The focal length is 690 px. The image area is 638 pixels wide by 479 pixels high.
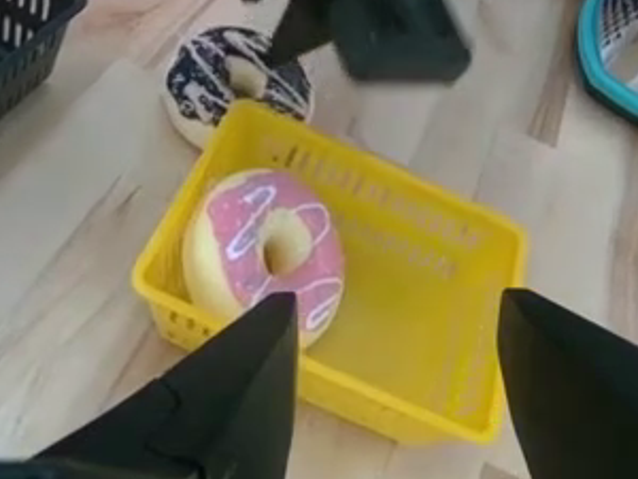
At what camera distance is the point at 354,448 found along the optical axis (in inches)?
12.24

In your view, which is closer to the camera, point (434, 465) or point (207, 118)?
point (434, 465)

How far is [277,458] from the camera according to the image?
0.288ft

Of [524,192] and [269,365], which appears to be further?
[524,192]

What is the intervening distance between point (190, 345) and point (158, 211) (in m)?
0.079

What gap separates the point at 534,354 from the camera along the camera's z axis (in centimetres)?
9.1

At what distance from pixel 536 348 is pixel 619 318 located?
1.120 ft

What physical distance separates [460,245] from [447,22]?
0.122 metres

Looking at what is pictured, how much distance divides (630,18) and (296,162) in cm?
30.0

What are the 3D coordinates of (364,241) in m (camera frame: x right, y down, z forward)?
(0.024, 0.001, 0.364)

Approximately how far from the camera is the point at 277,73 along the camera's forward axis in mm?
381

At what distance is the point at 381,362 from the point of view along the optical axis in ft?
1.101

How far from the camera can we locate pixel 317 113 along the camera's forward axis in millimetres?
412

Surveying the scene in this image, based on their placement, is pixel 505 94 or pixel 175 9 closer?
pixel 175 9

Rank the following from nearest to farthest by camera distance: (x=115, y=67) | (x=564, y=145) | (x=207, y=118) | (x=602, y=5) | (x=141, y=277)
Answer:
(x=141, y=277) → (x=207, y=118) → (x=115, y=67) → (x=564, y=145) → (x=602, y=5)

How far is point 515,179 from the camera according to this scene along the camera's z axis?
1.419 ft

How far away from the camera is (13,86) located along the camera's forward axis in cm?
33.2

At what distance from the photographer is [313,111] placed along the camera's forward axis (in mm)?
413

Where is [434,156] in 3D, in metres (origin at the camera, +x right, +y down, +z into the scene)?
(0.072, -0.052, 0.423)

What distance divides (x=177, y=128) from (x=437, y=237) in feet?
0.484

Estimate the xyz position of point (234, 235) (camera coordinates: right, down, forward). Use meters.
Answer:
(-0.034, -0.002, 0.281)

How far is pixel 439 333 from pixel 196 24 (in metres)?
0.238

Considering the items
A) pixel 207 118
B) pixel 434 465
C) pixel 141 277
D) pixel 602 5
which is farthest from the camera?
pixel 602 5
